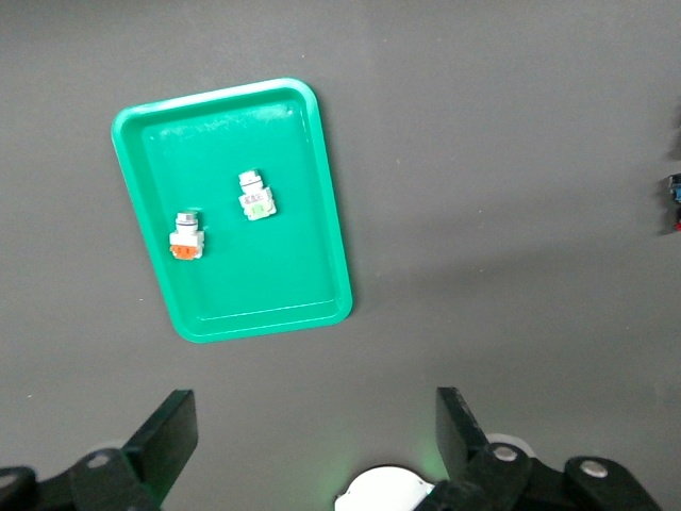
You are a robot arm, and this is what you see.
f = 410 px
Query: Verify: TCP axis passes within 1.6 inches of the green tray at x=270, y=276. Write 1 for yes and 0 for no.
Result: 0
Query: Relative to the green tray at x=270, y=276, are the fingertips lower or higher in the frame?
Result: Lower.
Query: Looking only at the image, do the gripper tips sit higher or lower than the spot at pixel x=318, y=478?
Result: Higher.
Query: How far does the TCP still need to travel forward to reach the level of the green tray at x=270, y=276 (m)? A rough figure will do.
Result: 0.44 meters.
